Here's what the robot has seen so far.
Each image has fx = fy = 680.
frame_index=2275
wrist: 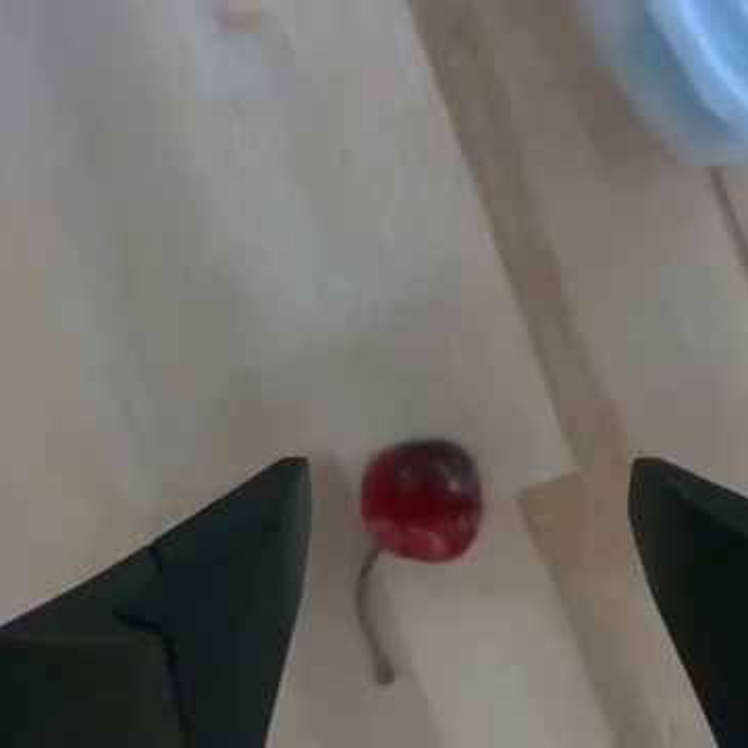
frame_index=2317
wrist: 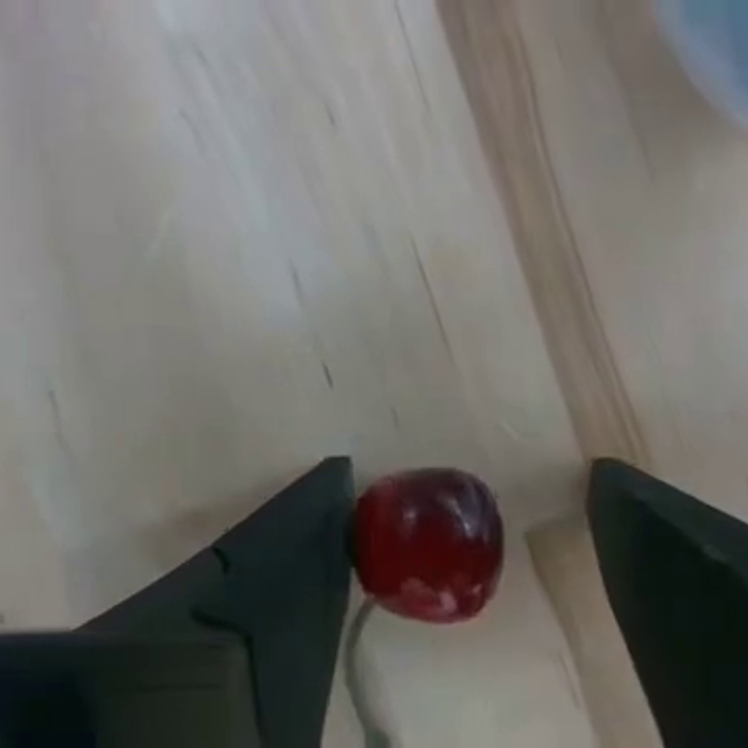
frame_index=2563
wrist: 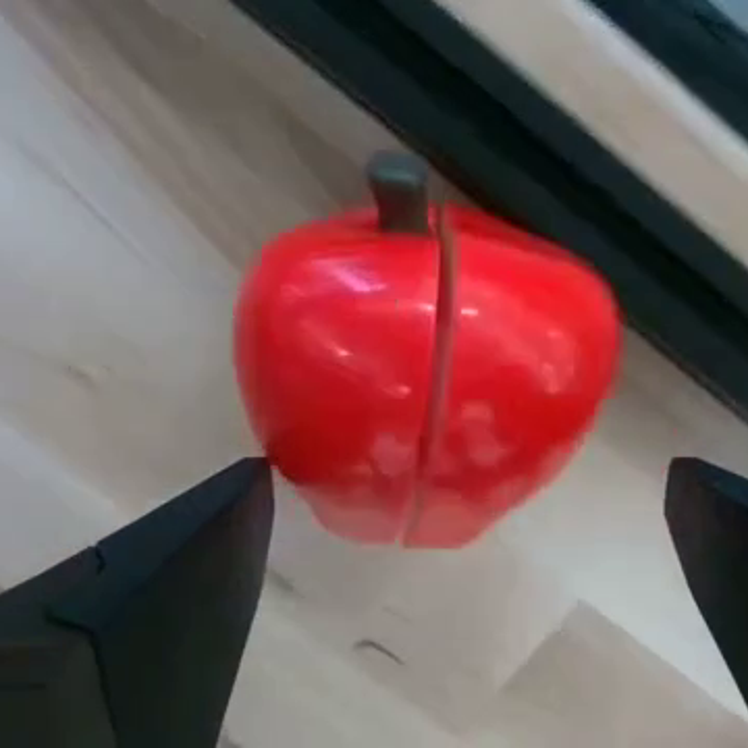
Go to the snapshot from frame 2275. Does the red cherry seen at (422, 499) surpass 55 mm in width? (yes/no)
No.
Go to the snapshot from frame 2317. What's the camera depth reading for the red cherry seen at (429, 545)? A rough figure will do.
About 96 mm from the camera.
